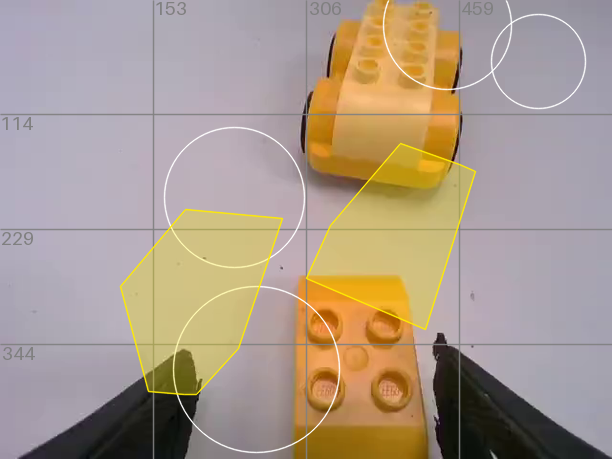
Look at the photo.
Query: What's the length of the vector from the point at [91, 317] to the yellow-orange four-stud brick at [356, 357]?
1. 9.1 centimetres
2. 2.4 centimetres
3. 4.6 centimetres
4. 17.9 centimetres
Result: 1. 9.1 centimetres
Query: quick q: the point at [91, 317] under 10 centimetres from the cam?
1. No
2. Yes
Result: 1. No
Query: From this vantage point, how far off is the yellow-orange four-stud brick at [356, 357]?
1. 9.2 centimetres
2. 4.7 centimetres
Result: 1. 9.2 centimetres
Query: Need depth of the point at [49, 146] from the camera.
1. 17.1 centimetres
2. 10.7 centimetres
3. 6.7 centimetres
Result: 1. 17.1 centimetres
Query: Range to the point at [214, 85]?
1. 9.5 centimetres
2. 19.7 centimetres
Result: 2. 19.7 centimetres
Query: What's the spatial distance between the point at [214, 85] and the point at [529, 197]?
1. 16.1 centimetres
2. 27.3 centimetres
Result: 1. 16.1 centimetres
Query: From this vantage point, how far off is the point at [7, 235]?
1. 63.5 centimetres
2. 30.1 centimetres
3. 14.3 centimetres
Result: 3. 14.3 centimetres
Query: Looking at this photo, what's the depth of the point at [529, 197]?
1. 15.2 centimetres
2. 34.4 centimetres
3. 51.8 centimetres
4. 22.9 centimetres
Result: 1. 15.2 centimetres
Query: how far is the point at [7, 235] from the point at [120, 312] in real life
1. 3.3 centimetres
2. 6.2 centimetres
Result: 2. 6.2 centimetres
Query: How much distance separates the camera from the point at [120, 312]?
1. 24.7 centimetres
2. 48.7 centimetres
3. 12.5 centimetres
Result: 3. 12.5 centimetres
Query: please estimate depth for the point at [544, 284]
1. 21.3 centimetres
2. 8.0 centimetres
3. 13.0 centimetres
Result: 3. 13.0 centimetres
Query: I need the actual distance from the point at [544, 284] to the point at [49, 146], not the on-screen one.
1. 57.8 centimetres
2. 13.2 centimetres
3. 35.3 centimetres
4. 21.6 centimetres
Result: 4. 21.6 centimetres
